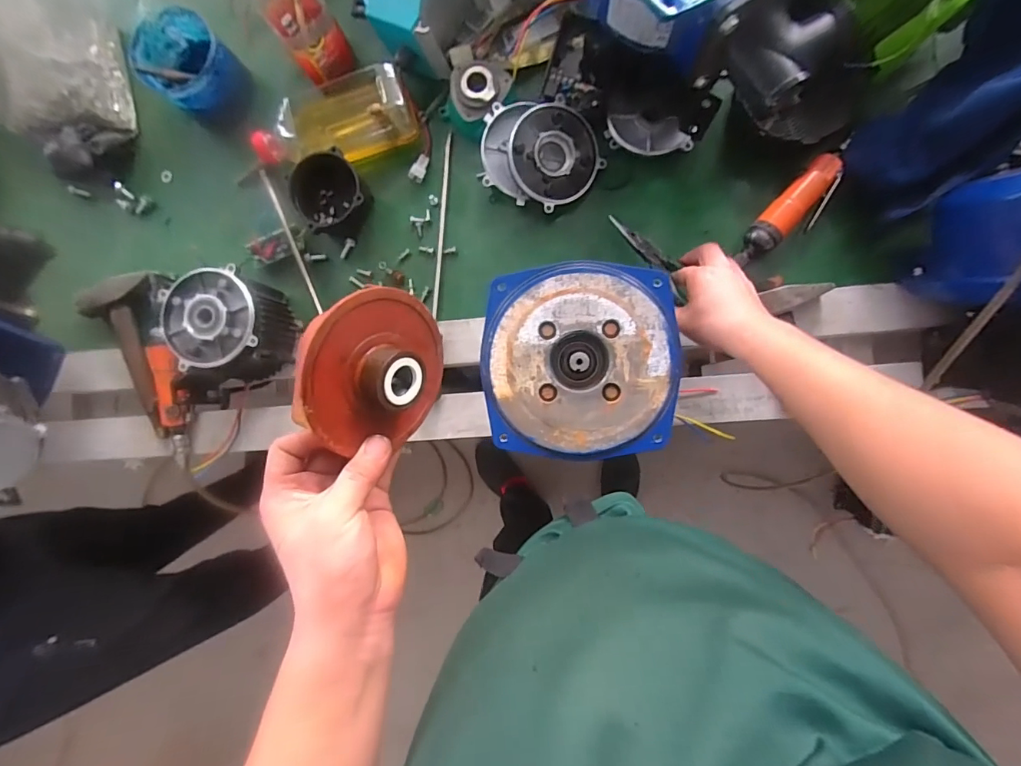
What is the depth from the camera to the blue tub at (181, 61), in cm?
64.8
